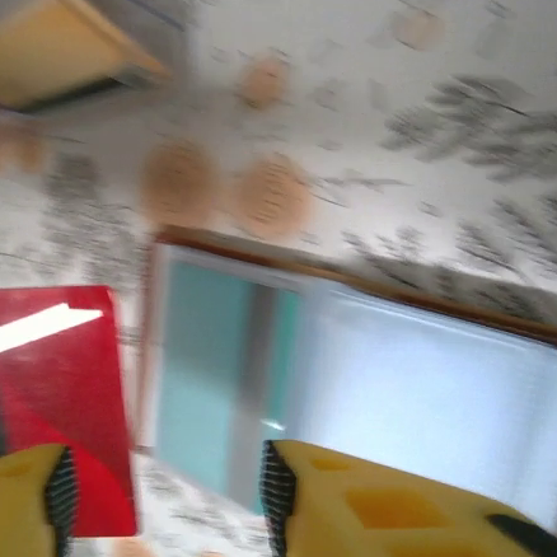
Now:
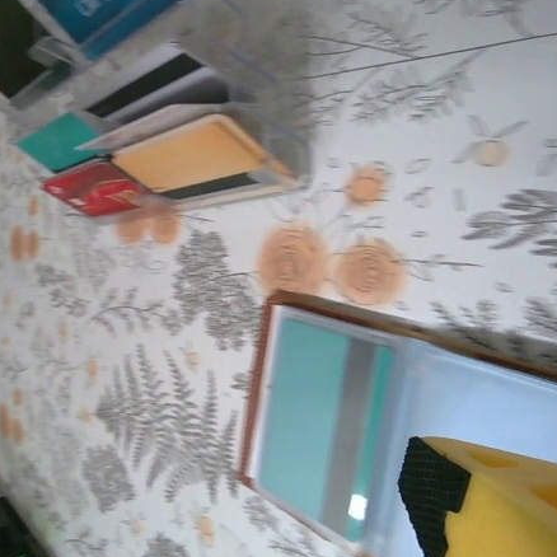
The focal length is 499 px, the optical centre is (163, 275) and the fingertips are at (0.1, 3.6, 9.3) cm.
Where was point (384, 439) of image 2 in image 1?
[290, 399]
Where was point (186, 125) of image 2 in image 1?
[22, 7]
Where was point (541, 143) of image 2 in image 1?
[483, 6]
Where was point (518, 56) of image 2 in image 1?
out of view
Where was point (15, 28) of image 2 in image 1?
out of view
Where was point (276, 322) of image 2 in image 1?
[165, 266]
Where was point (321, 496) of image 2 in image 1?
[222, 466]
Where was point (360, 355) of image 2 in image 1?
[261, 300]
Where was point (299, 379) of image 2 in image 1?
[193, 333]
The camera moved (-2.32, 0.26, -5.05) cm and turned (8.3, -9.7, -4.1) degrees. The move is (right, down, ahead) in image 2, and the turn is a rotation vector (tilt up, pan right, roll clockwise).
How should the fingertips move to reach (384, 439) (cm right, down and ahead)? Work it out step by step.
Match in image 1: (290, 399)
Lens distortion: small
With the camera's turn undone = (290, 399) rotated by (-8.3, 9.7, 4.1) degrees = (381, 503)
Shift in y = 503 - 439 = 64 px
Pixels from centre = 503 - 275 = 228 px
Depth = (focal length × move down - pixels from centre × move ahead) / shift = (499 × 0.26 - 228 × (-5.05)) / 64 = (129.74 - (-1151.4)) / 64 = 1281.14 / 64 = 20.0 cm
Right of the camera = (x - centre x) × depth / focal length = (384 - 163) × 20.0 / 499 = 8.9 cm
Down from the camera = (y - centre y) × depth / focal length = (439 - 275) × 20.0 / 499 = 6.6 cm
From the fingertips = (right, down, depth) - fingertips = (8.9, 6.6, 20.0) - (0.1, 3.6, 9.3) = (8.8, 3.0, 10.7) cm
Would closing now pinch that exact spot? no
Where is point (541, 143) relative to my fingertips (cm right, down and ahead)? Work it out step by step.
Match in image 1: (483, 6)
Lens distortion: small
With the camera's turn undone = (483, 6) rotated by (-8.3, 9.7, 4.1) degrees = (608, 92)
Shift in x = 608 - 541 = 67 px
Pixels from centre = 608 - 163 = 445 px
Depth = (focal length × move right - pixels from centre × move ahead) / shift = (499 × (-2.32) - 445 × (-5.05)) / 67 = (-1157.68 - (-2247.25)) / 67 = 1089.57 / 67 = 16.3 cm
Right of the camera ≈ 12.5 cm
Down from the camera ≈ -4.4 cm
From the fingertips = (right, down, depth) - fingertips = (12.5, -4.4, 16.3) - (0.1, 3.6, 9.3) = (12.4, -8.0, 7.0) cm
Would closing now pinch that exact spot? no
